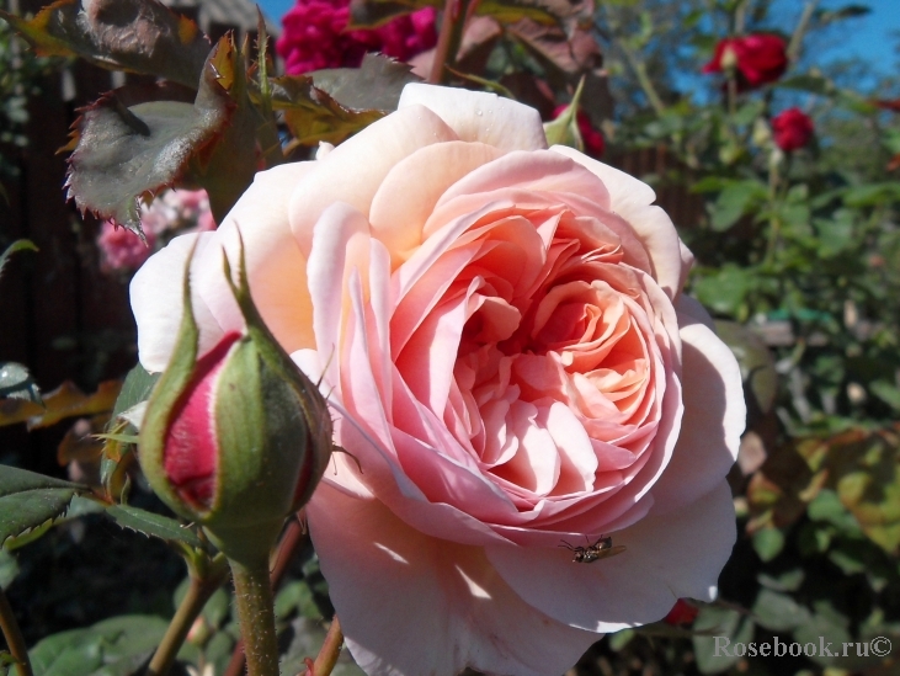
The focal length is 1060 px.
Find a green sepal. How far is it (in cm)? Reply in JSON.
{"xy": [168, 404], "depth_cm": 11.9}
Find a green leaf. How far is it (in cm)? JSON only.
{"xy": [140, 144], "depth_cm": 15.4}
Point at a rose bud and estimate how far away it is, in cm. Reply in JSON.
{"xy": [235, 431], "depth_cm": 11.8}
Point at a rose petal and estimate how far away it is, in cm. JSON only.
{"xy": [629, 573], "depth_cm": 15.2}
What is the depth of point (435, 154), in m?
0.145
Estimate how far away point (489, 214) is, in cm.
14.6
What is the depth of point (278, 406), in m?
0.118
